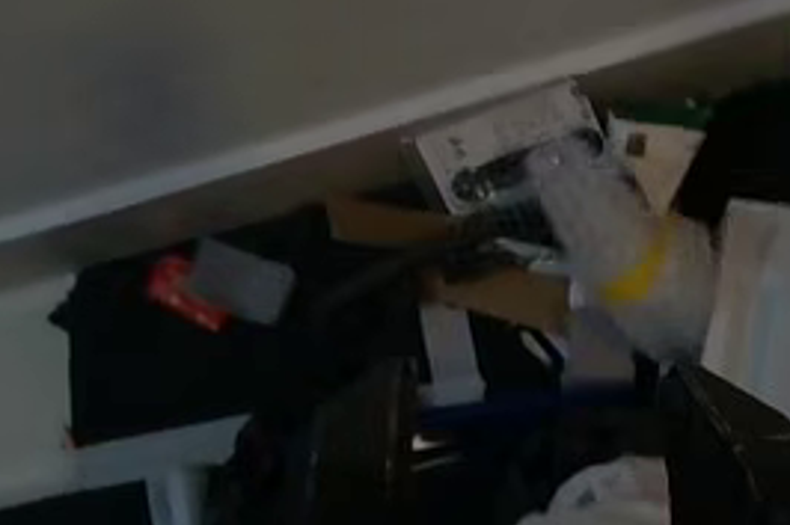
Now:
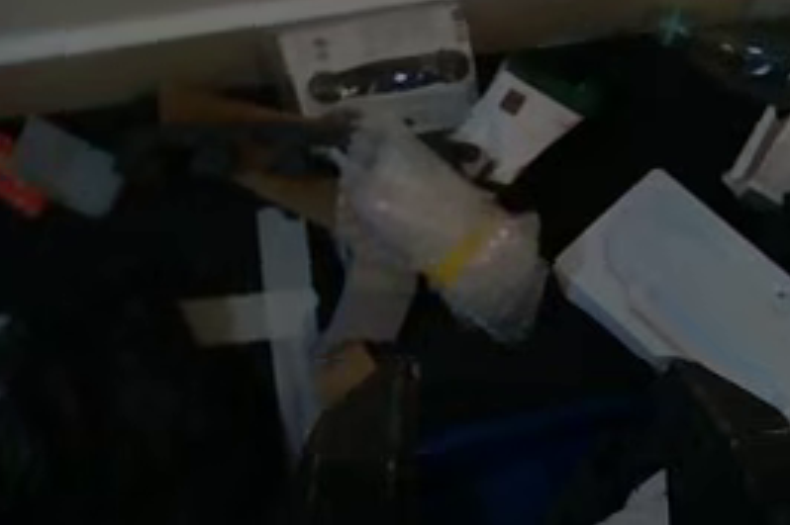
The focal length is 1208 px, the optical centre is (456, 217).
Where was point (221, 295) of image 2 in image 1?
hidden
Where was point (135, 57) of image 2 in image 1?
[286, 171]
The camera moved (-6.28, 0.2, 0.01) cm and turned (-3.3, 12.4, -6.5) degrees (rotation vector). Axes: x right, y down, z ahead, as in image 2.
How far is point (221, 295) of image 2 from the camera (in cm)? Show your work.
In image 1: hidden, so can't triangulate
Depth ~ 66.7 cm
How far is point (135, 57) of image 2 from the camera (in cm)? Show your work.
In image 1: (286, 171)
Lens distortion: small
Without the rotation = (286, 171) rotated by (3.3, -12.4, 6.5) degrees = (17, 61)
Disparity in x = 17 - 135 = -118 px
Pixels from centre = 17 - 456 = -439 px
Depth = (focal length * move right - pixels from centre * move ahead) / disparity = (1208 * (-6.28) - (-439) * 0.01) / (-118) = (-7586.24 - (-4.39)) / (-118) = -7581.85 / (-118) = 64.3 cm
